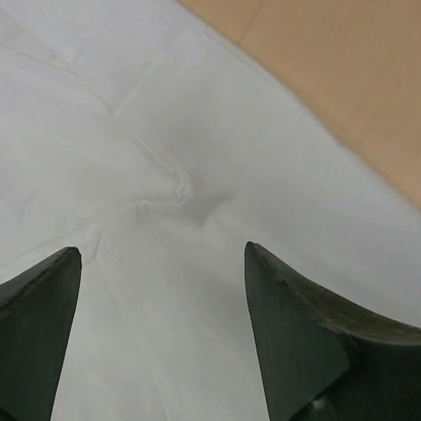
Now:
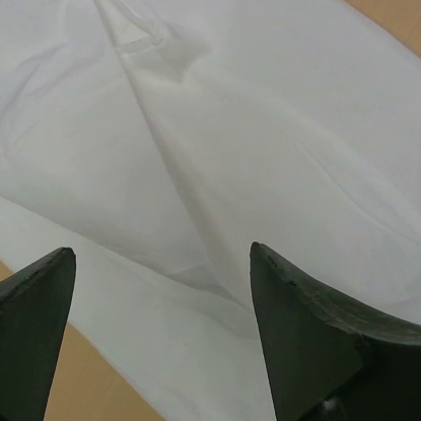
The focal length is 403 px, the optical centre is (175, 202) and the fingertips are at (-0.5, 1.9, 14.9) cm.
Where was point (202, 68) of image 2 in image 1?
[221, 215]
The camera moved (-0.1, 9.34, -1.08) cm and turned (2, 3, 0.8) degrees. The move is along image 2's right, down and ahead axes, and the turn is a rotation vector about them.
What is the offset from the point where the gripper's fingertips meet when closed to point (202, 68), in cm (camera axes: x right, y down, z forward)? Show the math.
Match in image 1: (221, 215)
Lens distortion: small
With the camera's turn undone = (221, 215) rotated by (-2, -3, -0.8) degrees = (200, 229)
Parallax in y = 229 − 68 = 161 px
Pixels from centre = 229 − 202 = 27 px
Depth = (focal length × move down − pixels from centre × move ahead) ÷ parallax = (403 × 9.34 − 27 × (-1.08)) ÷ 161 = (3764.02 − (-29.16)) ÷ 161 = 3793.18 ÷ 161 = 23.6 cm
Right of the camera = (x − centre x) × depth ÷ focal length = (202 − 175) × 23.6 ÷ 403 = 1.6 cm
Down from the camera = (y − centre y) × depth ÷ focal length = (68 − 202) × 23.6 ÷ 403 = -7.8 cm
From the fingertips = (right, down, depth) − fingertips = (1.6, -7.8, 23.6) − (-0.5, 1.9, 14.9) = (2.1, -9.7, 8.7) cm
Would the fingertips close on that exact spot? no
